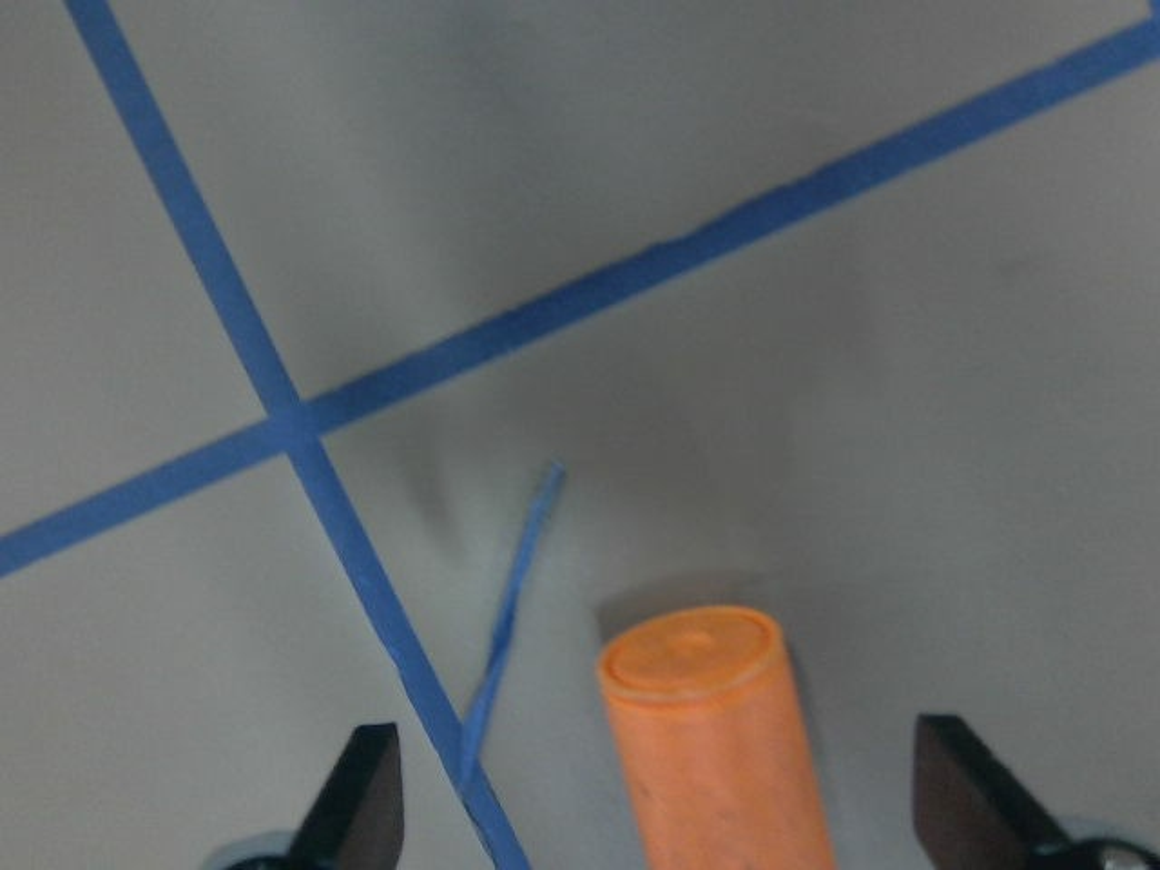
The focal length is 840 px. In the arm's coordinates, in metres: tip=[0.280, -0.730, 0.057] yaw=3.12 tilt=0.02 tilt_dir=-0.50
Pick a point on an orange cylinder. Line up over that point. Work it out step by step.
Orange cylinder: at (716, 742)
Spot straight below the gripper: (643, 677)
Offset right in the image ≈ 0.015 m
Offset up in the image ≈ -0.013 m
Image right, in the arm's axes = (cos(yaw), sin(yaw)) = (cos(3.12), sin(3.12)) = (-1.000, 0.022)
Image up, in the arm's axes = (-sin(yaw), cos(yaw)) = (-0.022, -1.000)
Move = offset right * image right + offset up * image up = 0.015 * (-1.000, 0.022) + (-0.013) * (-0.022, -1.000) = (-0.015, 0.013) m
Goal = tip + move = (0.280, -0.730) + (-0.015, 0.013) = (0.265, -0.717) m
Length of the move = sqrt((-0.015)^2 + 0.013^2) = 0.01985 m
Lined up already (within 0.02 m)? 0.01985 < 0.02, so yes
